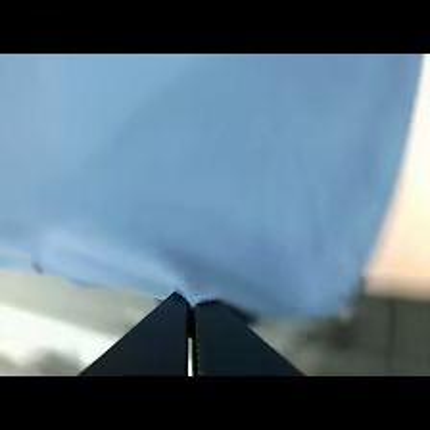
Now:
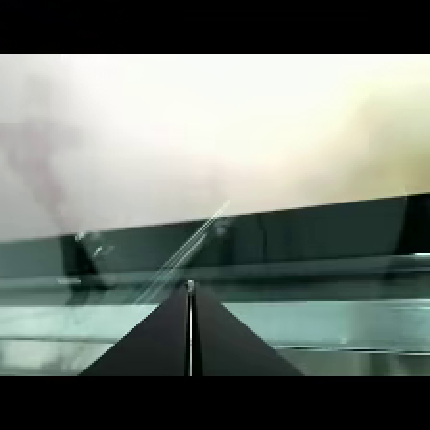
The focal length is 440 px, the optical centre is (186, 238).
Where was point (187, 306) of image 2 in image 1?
on the gripper
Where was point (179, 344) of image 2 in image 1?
on the gripper
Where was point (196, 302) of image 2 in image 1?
on the gripper
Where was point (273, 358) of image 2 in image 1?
on the gripper
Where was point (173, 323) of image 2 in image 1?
on the gripper
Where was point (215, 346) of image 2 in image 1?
on the gripper
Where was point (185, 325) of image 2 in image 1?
on the gripper
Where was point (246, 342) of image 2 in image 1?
on the gripper
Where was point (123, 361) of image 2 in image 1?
on the gripper
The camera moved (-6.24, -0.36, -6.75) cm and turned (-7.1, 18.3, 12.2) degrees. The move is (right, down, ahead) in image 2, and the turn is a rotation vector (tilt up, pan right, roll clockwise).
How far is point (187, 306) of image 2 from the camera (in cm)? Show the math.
Match in image 1: it moves with the camera, so can't triangulate
Depth ≈ 17.1 cm
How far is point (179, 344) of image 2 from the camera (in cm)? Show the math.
Match in image 1: it moves with the camera, so can't triangulate
Depth ≈ 14.5 cm
